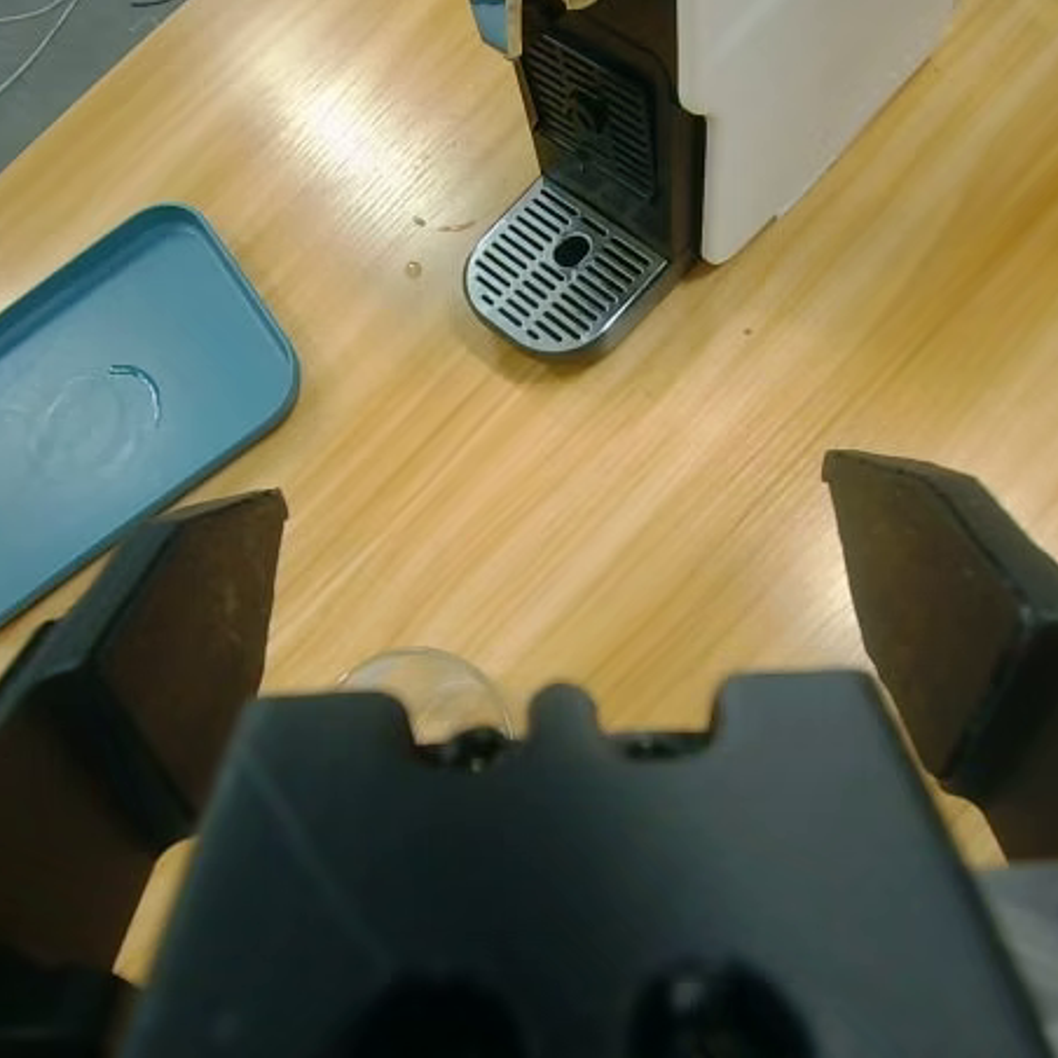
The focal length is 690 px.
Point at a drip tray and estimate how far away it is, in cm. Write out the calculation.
Position in the image: (565, 279)
Endpoints: (517, 345), (606, 218)
Apparent size = sqrt((606 - 517)^2 + (345 - 218)^2) = 155 px
Physical size: about 7.6 cm
Distance = focal length * physical size / apparent size = 690 * 7.6 / 155 = 33.8 cm
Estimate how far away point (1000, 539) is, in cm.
8.3
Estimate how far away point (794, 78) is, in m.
0.270
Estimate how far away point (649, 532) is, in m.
0.317
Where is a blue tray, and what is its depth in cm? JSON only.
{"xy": [143, 366], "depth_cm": 38.5}
